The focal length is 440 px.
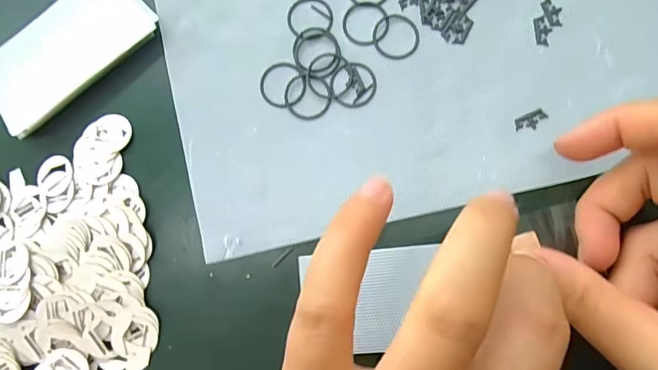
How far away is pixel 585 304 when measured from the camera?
0.483 ft

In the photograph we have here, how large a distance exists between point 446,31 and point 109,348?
0.198 metres

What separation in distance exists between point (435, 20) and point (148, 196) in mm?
149

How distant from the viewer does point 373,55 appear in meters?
0.197

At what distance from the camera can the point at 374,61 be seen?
0.196 m

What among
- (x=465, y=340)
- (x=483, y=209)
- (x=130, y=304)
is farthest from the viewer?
(x=130, y=304)

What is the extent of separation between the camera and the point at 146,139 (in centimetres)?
19.9

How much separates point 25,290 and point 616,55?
265mm

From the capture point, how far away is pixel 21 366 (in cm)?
18.4

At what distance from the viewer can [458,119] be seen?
19.2cm

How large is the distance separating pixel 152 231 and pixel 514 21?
18.3cm

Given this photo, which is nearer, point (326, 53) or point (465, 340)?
point (465, 340)

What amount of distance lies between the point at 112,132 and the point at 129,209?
0.122ft

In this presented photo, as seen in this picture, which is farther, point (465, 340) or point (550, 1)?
point (550, 1)

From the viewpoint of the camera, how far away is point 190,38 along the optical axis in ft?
0.667

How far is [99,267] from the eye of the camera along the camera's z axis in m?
0.187

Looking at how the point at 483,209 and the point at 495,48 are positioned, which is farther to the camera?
the point at 495,48

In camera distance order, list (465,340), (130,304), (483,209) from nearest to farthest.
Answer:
(465,340), (483,209), (130,304)

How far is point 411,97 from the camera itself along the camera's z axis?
194mm

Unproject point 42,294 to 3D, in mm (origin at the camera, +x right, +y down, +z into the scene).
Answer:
(-117, 45, 182)

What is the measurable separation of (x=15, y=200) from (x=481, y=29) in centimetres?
22.1

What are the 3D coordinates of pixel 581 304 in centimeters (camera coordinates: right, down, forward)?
(8.4, 4.0, 14.8)

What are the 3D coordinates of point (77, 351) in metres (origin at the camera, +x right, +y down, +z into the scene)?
(-0.104, 0.069, 0.183)
